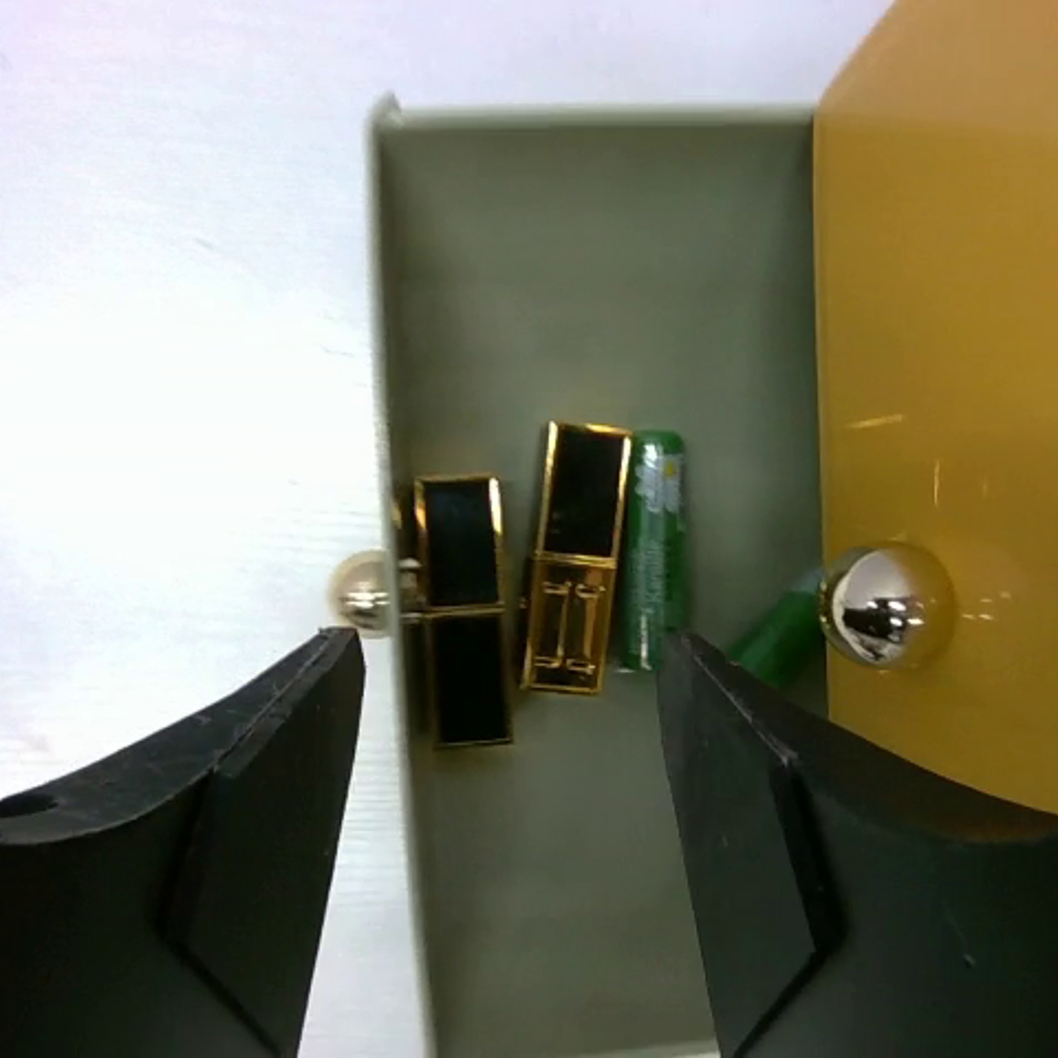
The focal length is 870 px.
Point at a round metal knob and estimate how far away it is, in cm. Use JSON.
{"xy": [882, 596], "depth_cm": 14.6}
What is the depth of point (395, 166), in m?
0.19
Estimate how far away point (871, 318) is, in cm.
16.7
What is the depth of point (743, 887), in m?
0.10
